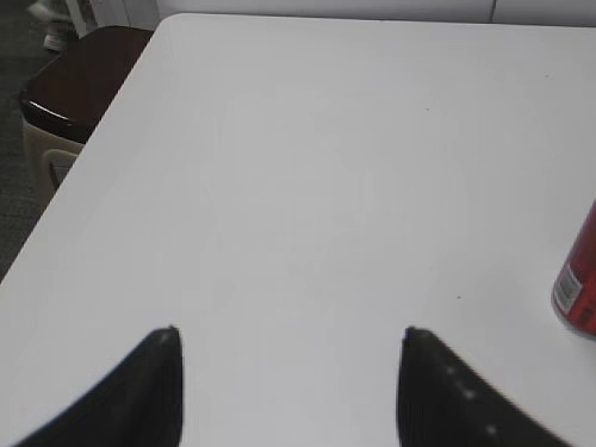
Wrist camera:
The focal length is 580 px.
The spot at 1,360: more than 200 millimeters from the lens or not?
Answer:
yes
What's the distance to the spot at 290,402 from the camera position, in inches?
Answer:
14 inches
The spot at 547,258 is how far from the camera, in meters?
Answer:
0.42 meters
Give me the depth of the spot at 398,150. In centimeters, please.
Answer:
50 centimeters
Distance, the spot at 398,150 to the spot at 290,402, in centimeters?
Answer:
24 centimeters
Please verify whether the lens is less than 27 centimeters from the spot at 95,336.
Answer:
no
